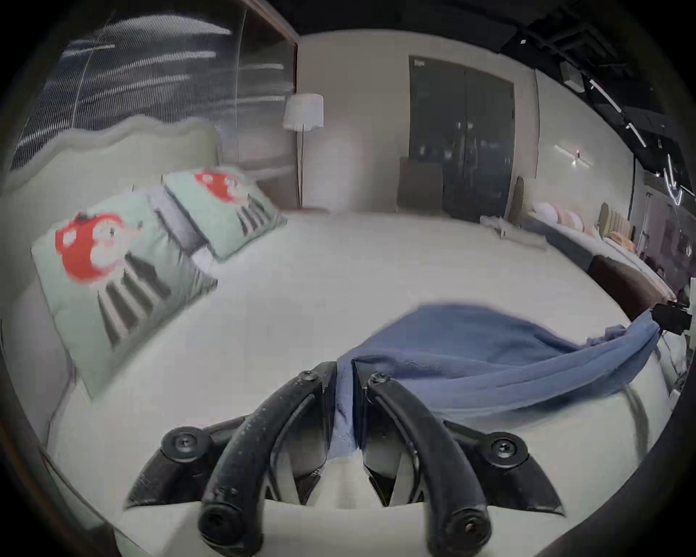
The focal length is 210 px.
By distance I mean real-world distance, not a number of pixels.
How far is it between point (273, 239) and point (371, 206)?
1.965m

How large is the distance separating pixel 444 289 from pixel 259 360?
0.404 m

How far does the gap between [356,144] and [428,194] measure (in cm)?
119.4

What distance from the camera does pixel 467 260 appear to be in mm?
573

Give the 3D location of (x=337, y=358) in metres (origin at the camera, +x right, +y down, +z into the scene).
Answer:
(-0.016, 0.118, 0.286)

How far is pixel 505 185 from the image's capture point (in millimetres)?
2060

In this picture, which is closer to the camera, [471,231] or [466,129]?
[471,231]

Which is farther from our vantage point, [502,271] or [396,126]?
[396,126]

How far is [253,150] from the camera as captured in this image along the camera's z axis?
1416 mm

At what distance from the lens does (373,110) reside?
1876 mm

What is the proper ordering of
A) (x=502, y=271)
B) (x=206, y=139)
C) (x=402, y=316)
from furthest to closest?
(x=206, y=139)
(x=502, y=271)
(x=402, y=316)

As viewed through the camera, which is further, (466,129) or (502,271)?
(466,129)

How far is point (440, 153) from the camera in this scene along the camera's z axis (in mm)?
2034

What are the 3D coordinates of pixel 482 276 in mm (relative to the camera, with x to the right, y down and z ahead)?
(368, -5, 491)

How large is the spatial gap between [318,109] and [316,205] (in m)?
1.215

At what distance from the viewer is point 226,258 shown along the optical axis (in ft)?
1.903

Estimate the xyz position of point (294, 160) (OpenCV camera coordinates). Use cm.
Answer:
(-65.4, -142.3, 217.8)

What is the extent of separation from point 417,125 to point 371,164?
75.8 centimetres

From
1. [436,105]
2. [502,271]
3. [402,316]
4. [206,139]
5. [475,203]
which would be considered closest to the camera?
[402,316]

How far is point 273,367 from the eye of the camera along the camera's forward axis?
0.882ft

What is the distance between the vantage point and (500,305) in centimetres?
38.1

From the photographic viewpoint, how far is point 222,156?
0.996 m

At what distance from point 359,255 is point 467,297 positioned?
12.50 inches
